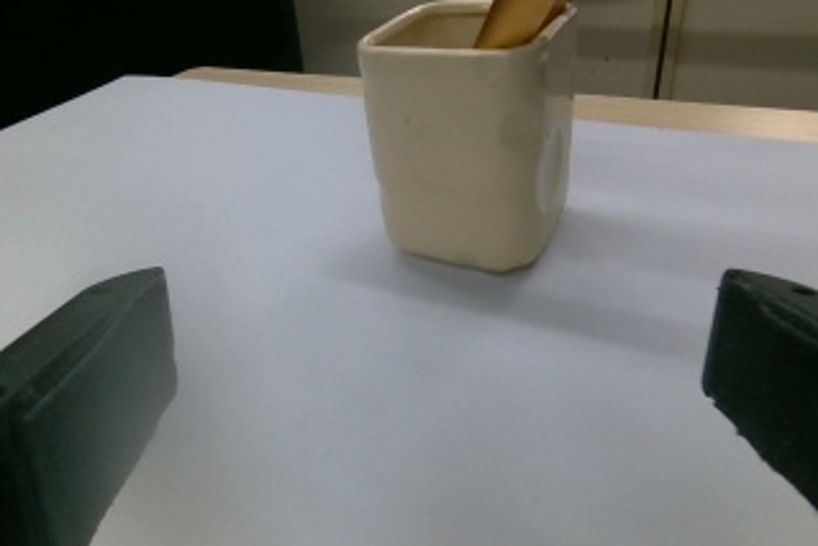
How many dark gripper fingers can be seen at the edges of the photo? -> Two
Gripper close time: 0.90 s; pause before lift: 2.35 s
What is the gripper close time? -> 0.90 s
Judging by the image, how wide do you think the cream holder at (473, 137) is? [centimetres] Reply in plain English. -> A gripper closing on the cream holder at (473, 137) needs an opening of about 9.4 centimeters.
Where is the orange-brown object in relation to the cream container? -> The orange-brown object is inside the cream container, sticking out of the top.
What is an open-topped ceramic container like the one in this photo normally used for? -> It is normally used for holding things such as utensils or pens upright.
